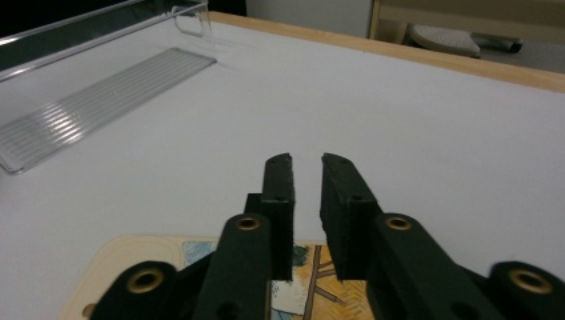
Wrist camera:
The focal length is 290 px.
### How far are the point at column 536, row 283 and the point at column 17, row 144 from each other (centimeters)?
Close to 33.0 centimeters.

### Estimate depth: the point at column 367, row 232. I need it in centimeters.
About 7.4 centimeters from the camera.

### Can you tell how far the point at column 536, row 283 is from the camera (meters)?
Roughly 0.053 meters.

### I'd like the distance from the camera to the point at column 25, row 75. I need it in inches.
Close to 8.9 inches.

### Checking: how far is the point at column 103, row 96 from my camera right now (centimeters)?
About 30.0 centimeters.

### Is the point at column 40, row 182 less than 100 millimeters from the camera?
no

